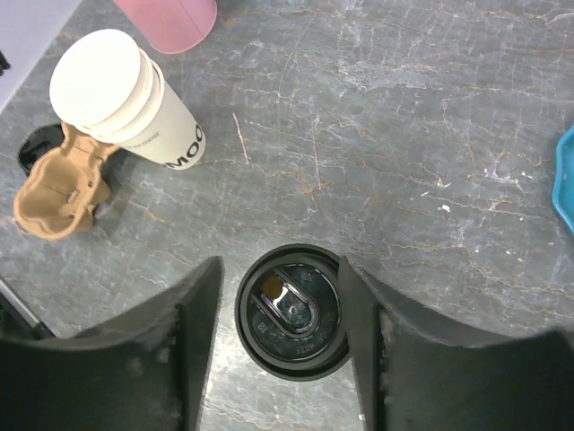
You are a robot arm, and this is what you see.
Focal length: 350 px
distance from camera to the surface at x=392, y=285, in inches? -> approximately 12.9 in
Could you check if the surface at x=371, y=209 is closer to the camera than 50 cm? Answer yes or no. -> yes
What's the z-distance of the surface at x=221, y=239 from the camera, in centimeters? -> approximately 38.2 cm
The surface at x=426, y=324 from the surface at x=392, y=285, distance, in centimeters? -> approximately 26.0 cm
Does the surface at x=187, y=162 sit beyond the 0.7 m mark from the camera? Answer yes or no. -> no
